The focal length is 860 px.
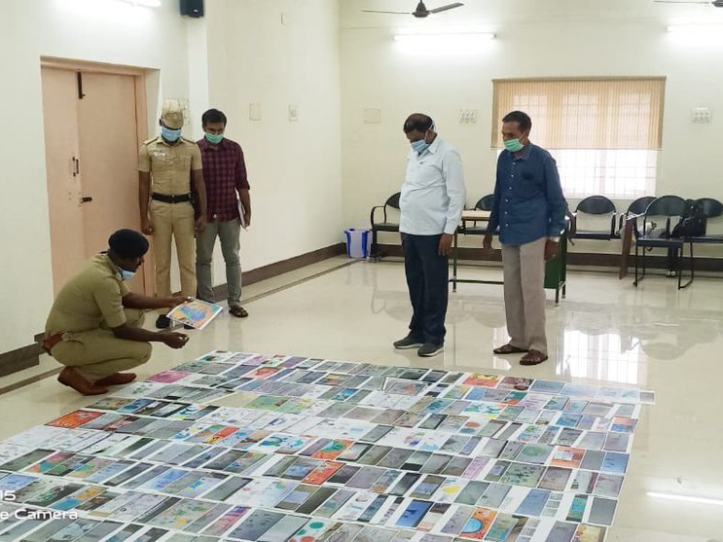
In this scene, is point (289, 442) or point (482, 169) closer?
point (289, 442)

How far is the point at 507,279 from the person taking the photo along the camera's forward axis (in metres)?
5.76

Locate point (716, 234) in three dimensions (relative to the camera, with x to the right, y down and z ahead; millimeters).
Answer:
(3999, -405, 9449)

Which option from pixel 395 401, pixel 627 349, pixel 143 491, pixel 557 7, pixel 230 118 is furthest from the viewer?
pixel 557 7

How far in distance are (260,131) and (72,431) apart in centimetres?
489

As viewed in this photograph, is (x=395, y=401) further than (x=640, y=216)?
No

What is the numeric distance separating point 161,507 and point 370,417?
139cm

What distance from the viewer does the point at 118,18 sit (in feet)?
22.2

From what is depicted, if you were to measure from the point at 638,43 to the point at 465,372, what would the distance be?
5675mm

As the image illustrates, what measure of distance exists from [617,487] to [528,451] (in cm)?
53

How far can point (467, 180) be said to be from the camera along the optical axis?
10527 mm

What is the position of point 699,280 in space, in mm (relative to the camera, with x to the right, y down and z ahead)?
(3654, 106, 9091)

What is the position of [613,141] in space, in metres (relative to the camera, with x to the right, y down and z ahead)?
(2.91, -1.50, 9.76)

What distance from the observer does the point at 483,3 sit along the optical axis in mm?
10005

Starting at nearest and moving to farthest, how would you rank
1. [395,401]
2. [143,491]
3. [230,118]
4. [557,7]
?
[143,491] < [395,401] < [230,118] < [557,7]

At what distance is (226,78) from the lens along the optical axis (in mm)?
7941

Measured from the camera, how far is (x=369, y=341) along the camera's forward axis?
6380mm

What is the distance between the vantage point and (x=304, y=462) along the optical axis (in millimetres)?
3943

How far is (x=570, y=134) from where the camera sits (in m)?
9.91

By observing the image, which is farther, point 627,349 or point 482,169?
point 482,169

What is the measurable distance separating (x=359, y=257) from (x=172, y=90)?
12.5ft

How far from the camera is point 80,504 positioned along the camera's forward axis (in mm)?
3514

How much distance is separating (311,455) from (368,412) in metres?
0.71
